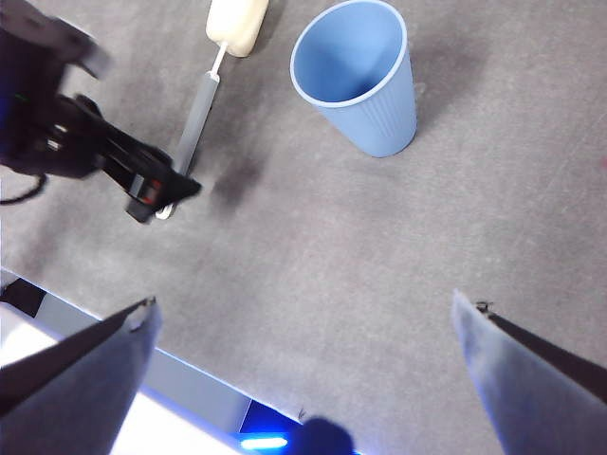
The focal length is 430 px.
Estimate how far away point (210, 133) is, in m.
0.470
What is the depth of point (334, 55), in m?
0.333
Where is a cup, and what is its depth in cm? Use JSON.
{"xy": [355, 80], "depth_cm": 36.0}
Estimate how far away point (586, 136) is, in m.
0.318
